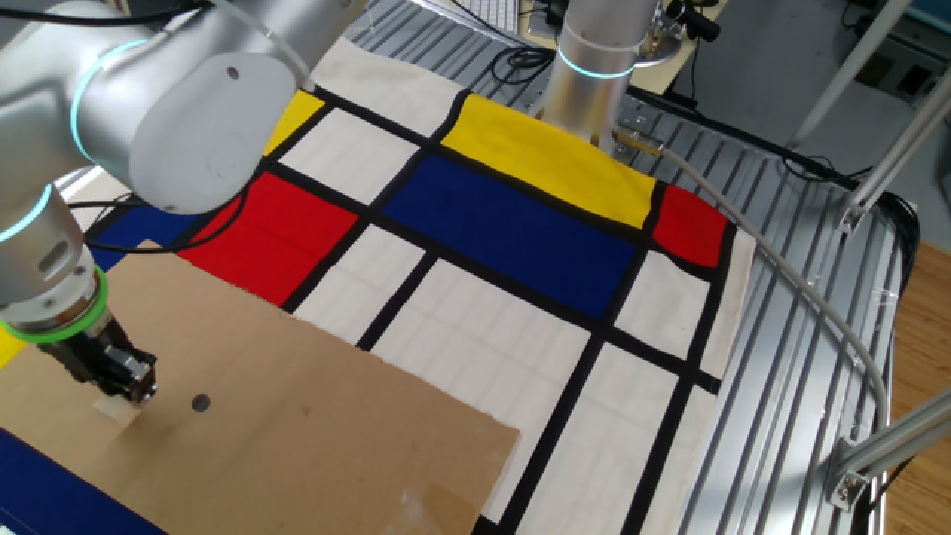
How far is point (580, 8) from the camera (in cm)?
96.3
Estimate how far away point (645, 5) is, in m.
0.93
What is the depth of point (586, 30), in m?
0.97
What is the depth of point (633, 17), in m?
0.94
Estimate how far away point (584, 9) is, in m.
0.96
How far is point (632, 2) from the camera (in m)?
0.92
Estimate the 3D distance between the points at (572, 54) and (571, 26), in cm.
4.1
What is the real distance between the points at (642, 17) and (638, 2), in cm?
3.1
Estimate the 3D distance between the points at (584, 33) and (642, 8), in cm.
8.7
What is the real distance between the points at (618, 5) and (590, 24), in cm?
5.1
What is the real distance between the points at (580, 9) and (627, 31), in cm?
7.5
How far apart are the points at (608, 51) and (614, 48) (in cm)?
0.9
